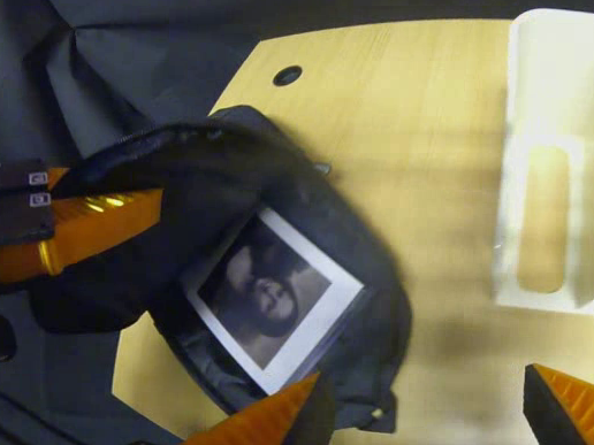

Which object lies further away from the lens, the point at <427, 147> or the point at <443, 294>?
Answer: That's the point at <427, 147>.
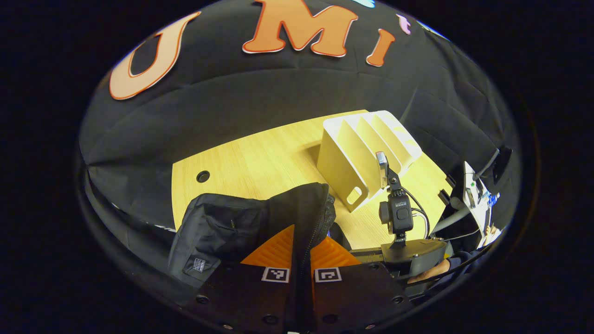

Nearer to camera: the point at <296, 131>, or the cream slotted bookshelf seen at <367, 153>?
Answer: It's the cream slotted bookshelf seen at <367, 153>.
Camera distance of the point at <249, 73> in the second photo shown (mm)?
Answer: I'd estimate 346mm.
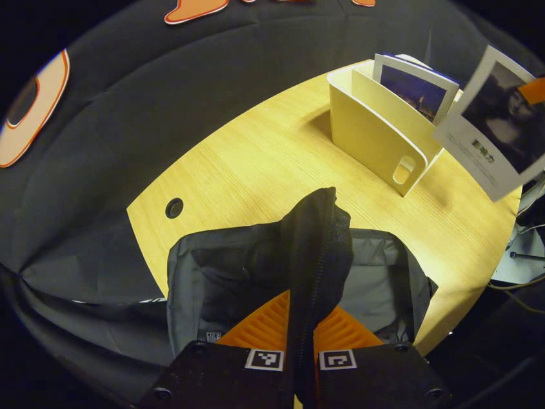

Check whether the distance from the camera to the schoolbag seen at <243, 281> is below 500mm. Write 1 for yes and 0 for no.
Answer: 1
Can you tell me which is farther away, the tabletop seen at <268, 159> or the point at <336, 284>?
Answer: The tabletop seen at <268, 159>, it's more distant.
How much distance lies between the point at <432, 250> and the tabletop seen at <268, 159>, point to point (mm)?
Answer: 418mm
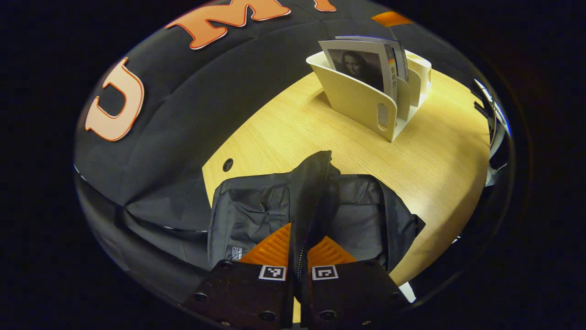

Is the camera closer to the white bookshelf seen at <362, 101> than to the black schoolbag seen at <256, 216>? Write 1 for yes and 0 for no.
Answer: 1
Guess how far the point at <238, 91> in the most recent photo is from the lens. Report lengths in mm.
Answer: Maybe 442mm.
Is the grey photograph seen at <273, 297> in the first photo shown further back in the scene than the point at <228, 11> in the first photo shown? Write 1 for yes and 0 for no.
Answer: 0
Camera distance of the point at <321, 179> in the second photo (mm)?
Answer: The camera is 487mm from the point at <321, 179> in the second photo.
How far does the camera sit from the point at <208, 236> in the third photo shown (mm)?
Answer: That's 355mm.
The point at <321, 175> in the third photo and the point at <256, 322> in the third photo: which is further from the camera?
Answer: The point at <321, 175> in the third photo is deeper.
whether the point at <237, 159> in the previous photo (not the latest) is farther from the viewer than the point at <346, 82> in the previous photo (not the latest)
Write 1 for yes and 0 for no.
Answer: 1
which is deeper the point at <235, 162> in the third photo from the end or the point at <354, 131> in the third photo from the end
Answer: The point at <235, 162> in the third photo from the end sits farther back.
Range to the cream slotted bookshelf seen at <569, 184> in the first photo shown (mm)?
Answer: Approximately 290mm.
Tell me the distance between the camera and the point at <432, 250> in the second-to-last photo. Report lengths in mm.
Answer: I'd estimate 299mm.
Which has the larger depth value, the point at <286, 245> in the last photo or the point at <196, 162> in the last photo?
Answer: That's the point at <196, 162> in the last photo.
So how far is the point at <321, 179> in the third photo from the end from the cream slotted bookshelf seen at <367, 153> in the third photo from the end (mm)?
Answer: 182mm
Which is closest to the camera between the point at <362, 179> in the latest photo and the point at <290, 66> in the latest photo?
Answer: The point at <362, 179> in the latest photo is nearer.
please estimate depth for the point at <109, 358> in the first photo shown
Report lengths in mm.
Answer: 702mm or so.
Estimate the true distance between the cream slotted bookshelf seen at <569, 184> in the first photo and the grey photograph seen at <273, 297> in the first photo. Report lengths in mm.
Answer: Roughly 328mm.
